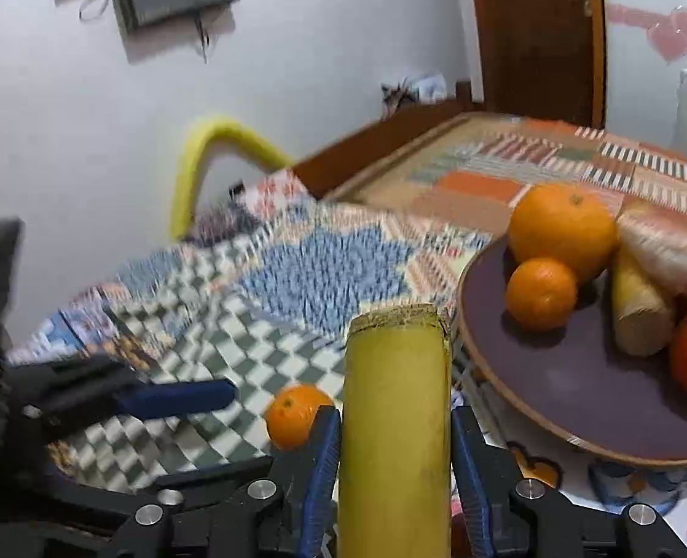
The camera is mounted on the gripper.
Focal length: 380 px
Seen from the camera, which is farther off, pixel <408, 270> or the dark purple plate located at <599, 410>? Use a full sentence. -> Of pixel <408, 270> and the dark purple plate located at <599, 410>, the more remote from the camera is pixel <408, 270>.
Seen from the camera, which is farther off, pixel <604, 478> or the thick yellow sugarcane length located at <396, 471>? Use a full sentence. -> Of pixel <604, 478> and the thick yellow sugarcane length located at <396, 471>, the more remote from the camera is pixel <604, 478>.
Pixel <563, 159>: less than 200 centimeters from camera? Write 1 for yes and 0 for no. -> 1
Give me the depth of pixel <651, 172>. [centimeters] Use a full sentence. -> Pixel <651, 172> has a depth from the camera of 70.8 centimeters.
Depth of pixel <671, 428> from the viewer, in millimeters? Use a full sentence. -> The estimated depth of pixel <671, 428> from the camera is 112 millimeters.
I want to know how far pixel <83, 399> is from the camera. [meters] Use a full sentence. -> Relative to the camera, pixel <83, 399> sits at a depth of 0.139 meters.
